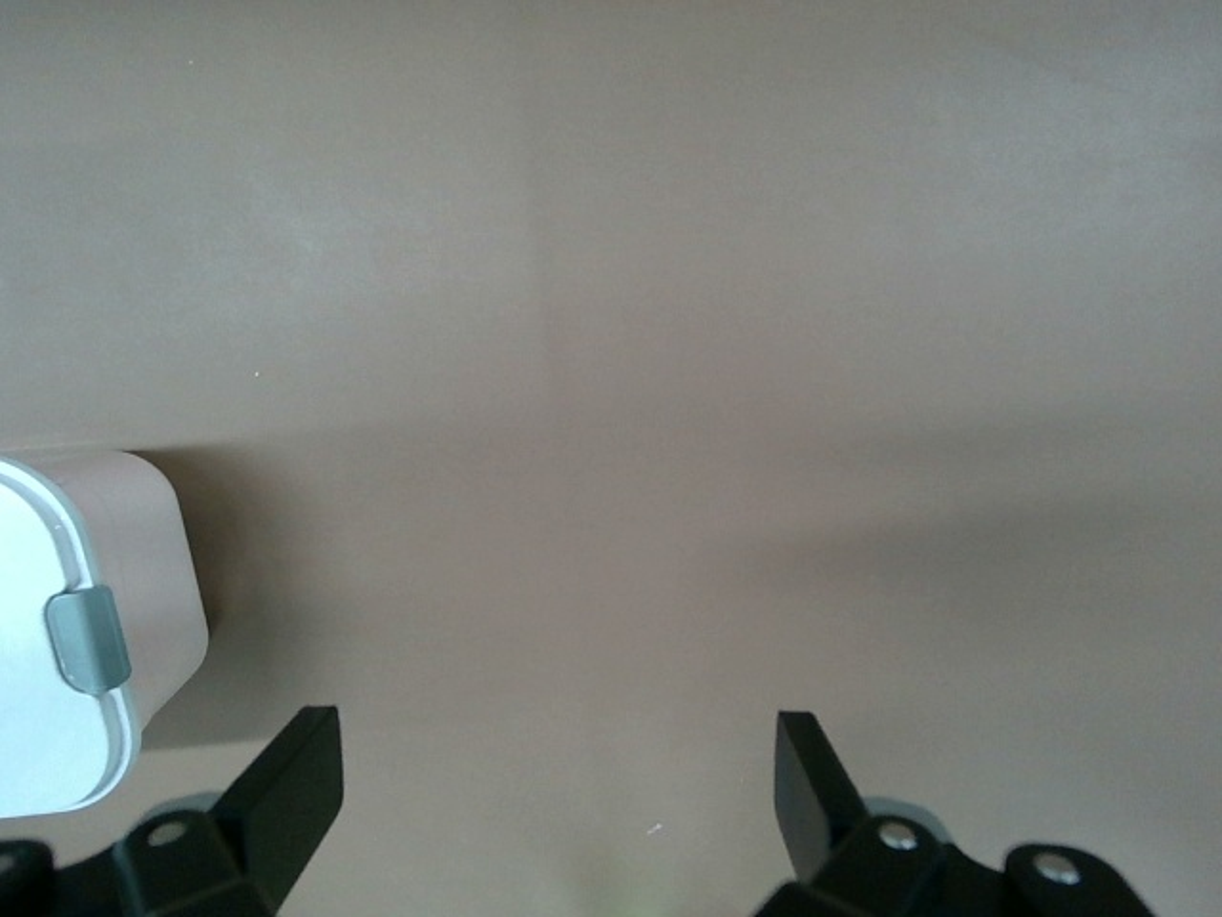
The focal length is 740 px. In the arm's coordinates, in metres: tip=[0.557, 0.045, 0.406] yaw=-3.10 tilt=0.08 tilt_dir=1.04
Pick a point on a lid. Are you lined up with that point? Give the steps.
Lid: pixel (69, 734)
Spot straight below the gripper: (618, 443)
Gap right in the picture ≈ -0.335 m
Gap up in the picture ≈ -0.153 m
Picture right, in the arm's axes = (cos(yaw), sin(yaw)) = (cos(-3.10), sin(-3.10)) = (-0.999, -0.042)
Picture up, in the arm's axes = (-sin(yaw), cos(yaw)) = (0.042, -0.999)
Move = gap right × picture right + gap up × picture up = -0.335 × (-0.999, -0.042) + (-0.153) × (0.042, -0.999) = (0.328, 0.167) m
Target = tip + move = (0.557, 0.045) + (0.328, 0.167) = (0.885, 0.212) m
Length of the move = √(0.328² + 0.167²) = 0.368 m
Lined up (within 0.02 m)? 0.368 ≥ 0.02, so no
